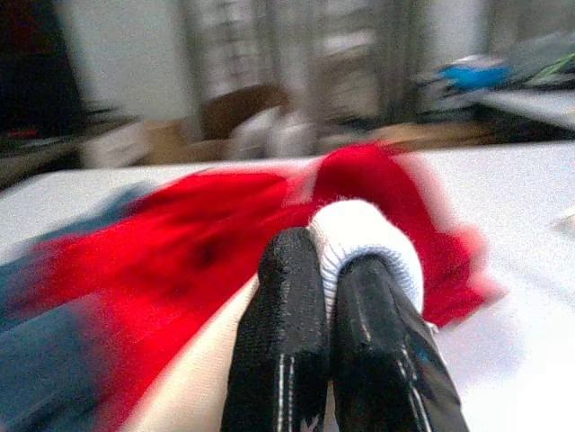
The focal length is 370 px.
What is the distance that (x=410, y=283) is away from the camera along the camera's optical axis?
0.254ft

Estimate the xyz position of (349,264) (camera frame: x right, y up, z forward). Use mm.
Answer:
(12, -10, 74)

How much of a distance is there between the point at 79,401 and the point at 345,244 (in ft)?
0.74

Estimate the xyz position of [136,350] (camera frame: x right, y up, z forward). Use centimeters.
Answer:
(-9.1, -8.0, 21.6)

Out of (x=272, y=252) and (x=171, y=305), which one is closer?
(x=272, y=252)

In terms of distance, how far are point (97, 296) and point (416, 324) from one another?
23.6cm

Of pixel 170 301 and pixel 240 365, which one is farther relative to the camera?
pixel 170 301

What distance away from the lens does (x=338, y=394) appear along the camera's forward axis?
2.43 inches

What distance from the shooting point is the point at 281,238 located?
0.266 feet

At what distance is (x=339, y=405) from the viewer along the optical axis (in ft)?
0.20

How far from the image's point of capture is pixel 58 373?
217 mm

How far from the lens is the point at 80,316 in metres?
0.23

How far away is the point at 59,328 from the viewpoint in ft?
0.73

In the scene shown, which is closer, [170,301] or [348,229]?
[348,229]

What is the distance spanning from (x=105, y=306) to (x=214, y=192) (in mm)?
136

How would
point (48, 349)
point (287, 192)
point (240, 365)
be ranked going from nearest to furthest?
1. point (240, 365)
2. point (48, 349)
3. point (287, 192)

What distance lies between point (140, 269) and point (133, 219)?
0.09m

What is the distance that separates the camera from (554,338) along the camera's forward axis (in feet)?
0.94

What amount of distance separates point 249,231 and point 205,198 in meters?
0.06

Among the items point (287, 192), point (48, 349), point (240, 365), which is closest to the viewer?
point (240, 365)

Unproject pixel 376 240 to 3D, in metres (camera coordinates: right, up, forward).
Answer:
(0.018, -0.005, 0.076)

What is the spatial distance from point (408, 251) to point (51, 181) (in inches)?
36.21

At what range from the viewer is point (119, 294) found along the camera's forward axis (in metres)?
0.25
